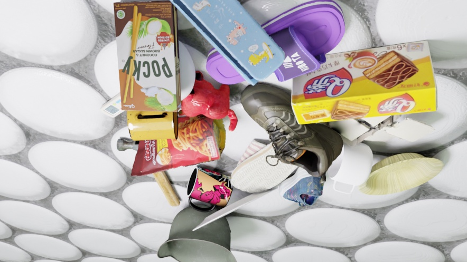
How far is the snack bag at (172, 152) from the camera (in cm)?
104.9
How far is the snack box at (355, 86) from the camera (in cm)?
83.3
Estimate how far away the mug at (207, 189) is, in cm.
124.9
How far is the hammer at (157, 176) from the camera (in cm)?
128.7
